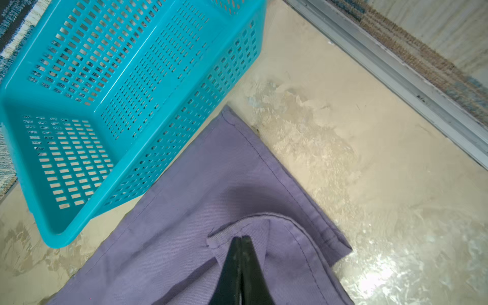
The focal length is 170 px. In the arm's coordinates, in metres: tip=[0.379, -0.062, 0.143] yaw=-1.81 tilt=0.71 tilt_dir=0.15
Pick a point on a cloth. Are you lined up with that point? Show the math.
Cloth: at (226, 193)
Going straight down, the gripper lands at: (271, 216)
Gap right in the picture ≈ -0.063 m
Gap up in the picture ≈ 0.023 m
Picture right, in the arm's axes = (cos(yaw), sin(yaw)) = (cos(-1.81), sin(-1.81)) = (-0.237, -0.972)
Picture up, in the arm's axes = (-sin(yaw), cos(yaw)) = (0.972, -0.237)
Move = gap right * picture right + gap up * picture up = -0.063 * (-0.237, -0.972) + 0.023 * (0.972, -0.237) = (0.037, 0.056) m
New position = tip + move = (0.379, -0.062) + (0.037, 0.056) = (0.416, -0.006) m
Distance to move = sqrt(0.037^2 + 0.056^2) = 0.067 m
Lined up (within 0.02 m)? 0.067 >= 0.02, so no
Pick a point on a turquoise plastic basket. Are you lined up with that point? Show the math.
Turquoise plastic basket: at (122, 72)
Going straight down, the gripper lands at: (271, 216)
Gap right in the picture ≈ -0.265 m
Gap up in the picture ≈ 0.222 m
Picture right, in the arm's axes = (cos(yaw), sin(yaw)) = (cos(-1.81), sin(-1.81)) = (-0.237, -0.972)
Picture up, in the arm's axes = (-sin(yaw), cos(yaw)) = (0.972, -0.237)
Move = gap right * picture right + gap up * picture up = -0.265 * (-0.237, -0.972) + 0.222 * (0.972, -0.237) = (0.279, 0.205) m
New position = tip + move = (0.379, -0.062) + (0.279, 0.205) = (0.658, 0.143) m
Distance to move = sqrt(0.279^2 + 0.205^2) = 0.346 m
Lined up (within 0.02 m)? 0.346 >= 0.02, so no
